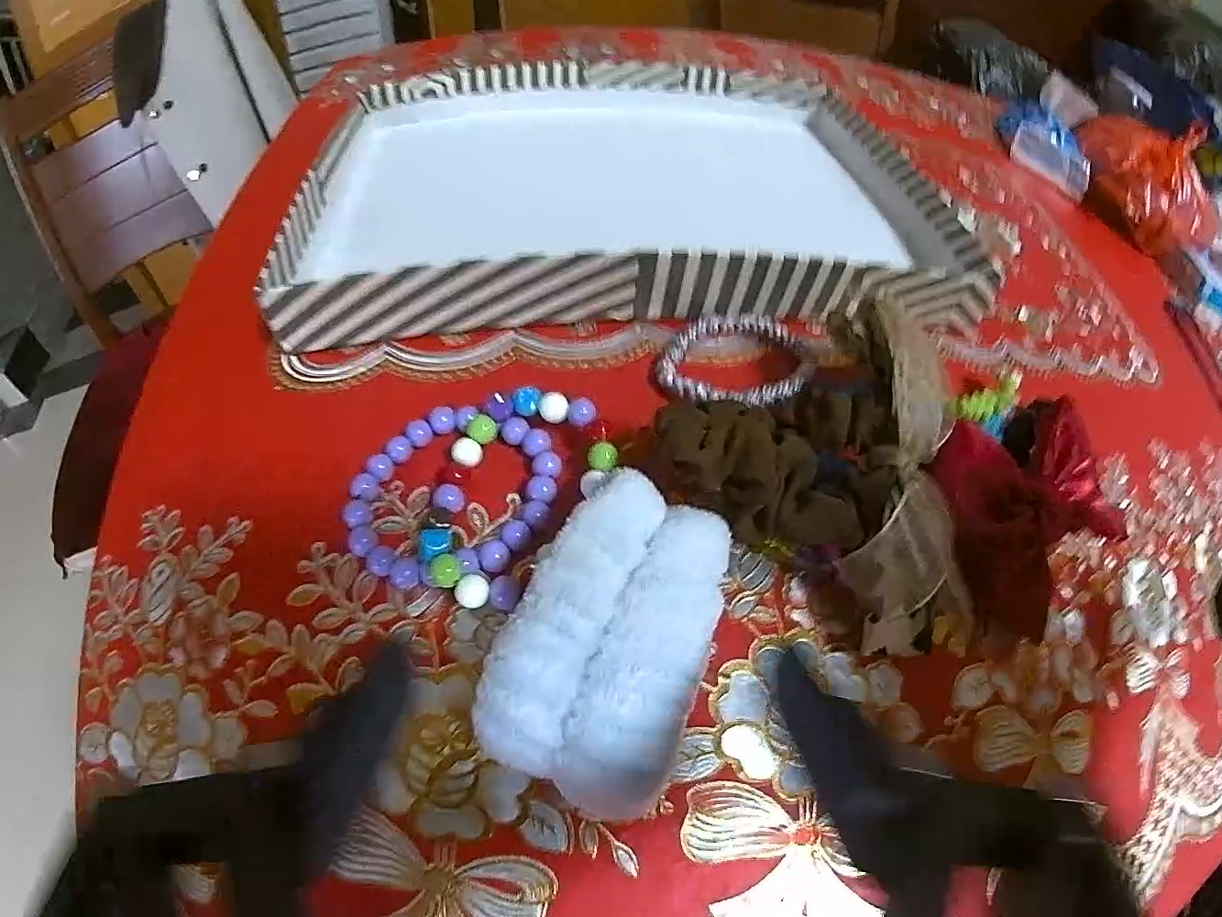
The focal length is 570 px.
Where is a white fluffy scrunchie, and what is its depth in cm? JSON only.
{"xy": [594, 670], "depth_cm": 12.1}
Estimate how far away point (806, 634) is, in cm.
16.3
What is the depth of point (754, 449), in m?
0.161
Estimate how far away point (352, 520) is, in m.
0.167
